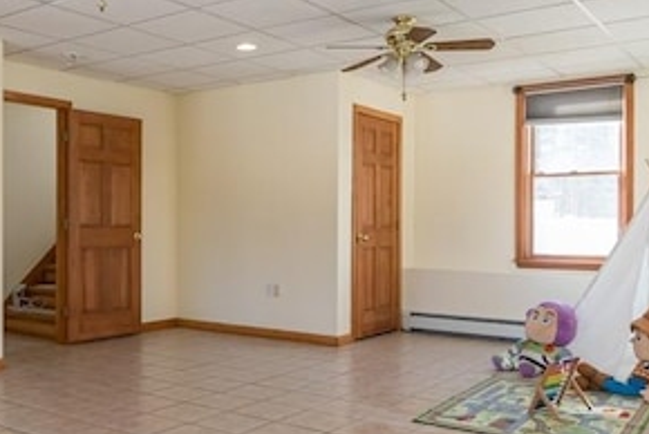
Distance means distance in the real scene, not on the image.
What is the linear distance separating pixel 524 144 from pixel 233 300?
348 cm

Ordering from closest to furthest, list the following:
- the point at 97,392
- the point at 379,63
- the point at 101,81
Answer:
the point at 97,392, the point at 379,63, the point at 101,81

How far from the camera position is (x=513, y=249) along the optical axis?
7739 mm

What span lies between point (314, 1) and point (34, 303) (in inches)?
202

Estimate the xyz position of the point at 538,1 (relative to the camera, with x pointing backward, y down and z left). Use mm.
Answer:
(-4878, -1429, -1385)

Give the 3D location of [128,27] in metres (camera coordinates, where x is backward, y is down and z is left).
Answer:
(-5.17, -1.43, 1.49)

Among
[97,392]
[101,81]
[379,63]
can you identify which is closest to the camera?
[97,392]

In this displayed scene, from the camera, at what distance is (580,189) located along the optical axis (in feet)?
24.6

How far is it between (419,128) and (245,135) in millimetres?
2089

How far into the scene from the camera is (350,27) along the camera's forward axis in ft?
17.6

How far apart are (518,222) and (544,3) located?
319cm

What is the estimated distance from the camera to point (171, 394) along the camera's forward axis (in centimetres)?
484

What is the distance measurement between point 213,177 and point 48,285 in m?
2.45

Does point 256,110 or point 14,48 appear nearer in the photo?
point 14,48

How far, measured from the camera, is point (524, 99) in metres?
7.64

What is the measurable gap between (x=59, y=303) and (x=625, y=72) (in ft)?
19.5

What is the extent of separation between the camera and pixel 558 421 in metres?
4.45

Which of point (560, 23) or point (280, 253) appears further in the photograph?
point (280, 253)

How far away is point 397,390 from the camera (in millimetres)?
5167

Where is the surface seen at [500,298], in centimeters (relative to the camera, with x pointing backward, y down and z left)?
(-737, 83, -174)

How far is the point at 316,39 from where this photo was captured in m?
5.68

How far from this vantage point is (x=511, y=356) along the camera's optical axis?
589cm

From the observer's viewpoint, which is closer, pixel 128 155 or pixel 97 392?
pixel 97 392
